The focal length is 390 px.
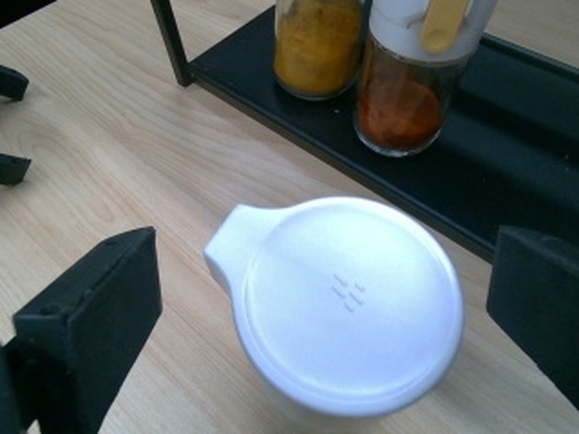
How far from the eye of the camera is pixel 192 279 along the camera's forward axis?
0.795 ft

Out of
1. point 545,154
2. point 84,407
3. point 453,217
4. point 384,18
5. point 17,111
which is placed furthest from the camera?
point 17,111

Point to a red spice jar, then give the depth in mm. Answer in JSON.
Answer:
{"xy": [404, 100], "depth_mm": 228}

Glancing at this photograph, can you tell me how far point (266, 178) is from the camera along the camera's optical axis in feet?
0.929

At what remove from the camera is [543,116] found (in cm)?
29.6

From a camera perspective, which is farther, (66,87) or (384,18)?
(66,87)

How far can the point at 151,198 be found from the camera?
275 mm

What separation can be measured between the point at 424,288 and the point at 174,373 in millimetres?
163

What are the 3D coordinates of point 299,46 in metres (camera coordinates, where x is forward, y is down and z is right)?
(0.265, -0.116, 0.007)

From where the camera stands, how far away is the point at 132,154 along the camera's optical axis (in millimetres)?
296

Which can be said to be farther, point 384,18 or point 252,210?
point 384,18

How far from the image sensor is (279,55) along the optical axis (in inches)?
11.23

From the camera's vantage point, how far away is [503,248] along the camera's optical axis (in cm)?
8.9

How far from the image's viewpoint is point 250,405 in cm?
20.5

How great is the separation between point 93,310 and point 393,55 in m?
0.196

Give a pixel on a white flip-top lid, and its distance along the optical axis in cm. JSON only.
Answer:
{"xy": [346, 302], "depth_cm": 10.1}

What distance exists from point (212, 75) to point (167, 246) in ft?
0.501

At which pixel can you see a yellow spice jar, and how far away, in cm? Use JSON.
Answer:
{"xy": [319, 46], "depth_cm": 26.2}

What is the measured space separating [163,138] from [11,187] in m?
0.113

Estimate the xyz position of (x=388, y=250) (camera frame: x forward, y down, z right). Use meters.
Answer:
(0.108, 0.009, 0.027)
